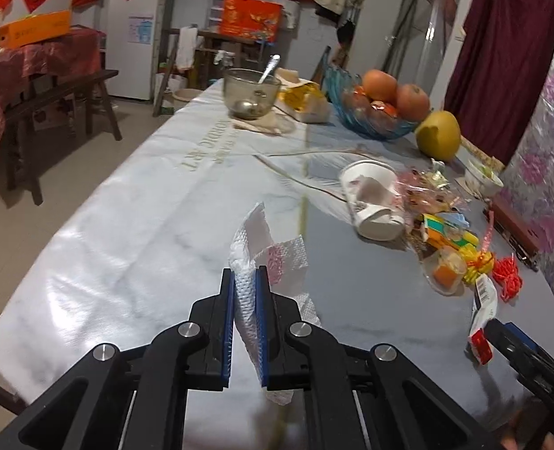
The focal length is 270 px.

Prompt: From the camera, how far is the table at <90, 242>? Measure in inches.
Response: 7.5 inches

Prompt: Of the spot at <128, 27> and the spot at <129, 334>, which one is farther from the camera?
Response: The spot at <128, 27>

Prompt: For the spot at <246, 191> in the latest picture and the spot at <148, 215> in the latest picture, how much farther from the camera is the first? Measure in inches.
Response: 2.7 inches

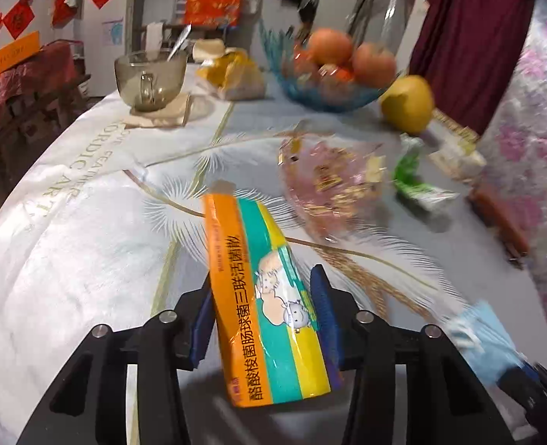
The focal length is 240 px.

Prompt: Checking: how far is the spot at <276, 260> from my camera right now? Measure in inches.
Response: 4.1 inches

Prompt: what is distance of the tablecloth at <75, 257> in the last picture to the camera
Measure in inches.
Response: 4.9 inches

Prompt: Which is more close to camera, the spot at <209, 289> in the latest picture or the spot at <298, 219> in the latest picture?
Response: The spot at <209, 289> in the latest picture

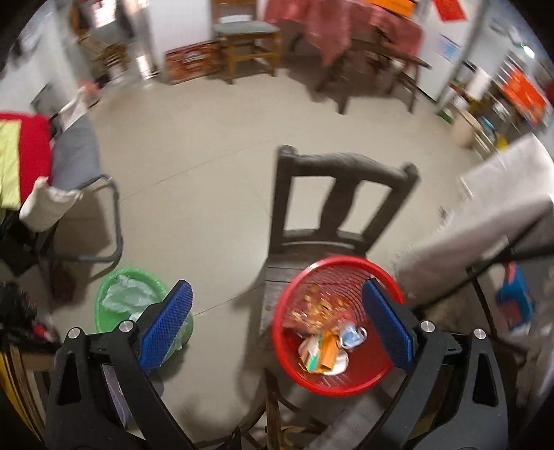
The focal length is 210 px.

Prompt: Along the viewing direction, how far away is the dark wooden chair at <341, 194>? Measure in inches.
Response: 14.0 inches

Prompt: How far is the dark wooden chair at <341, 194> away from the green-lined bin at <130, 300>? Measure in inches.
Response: 21.6 inches

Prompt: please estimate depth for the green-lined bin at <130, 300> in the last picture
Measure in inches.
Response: 16.7 inches

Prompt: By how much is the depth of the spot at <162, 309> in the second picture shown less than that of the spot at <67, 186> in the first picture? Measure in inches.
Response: 40.0 inches

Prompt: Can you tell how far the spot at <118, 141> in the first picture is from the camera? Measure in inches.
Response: 61.4 inches

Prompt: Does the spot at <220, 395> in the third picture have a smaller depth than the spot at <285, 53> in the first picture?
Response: Yep

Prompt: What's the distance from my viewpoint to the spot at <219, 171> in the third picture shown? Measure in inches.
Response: 35.0 inches

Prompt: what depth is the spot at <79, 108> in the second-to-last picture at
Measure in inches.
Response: 44.9 inches

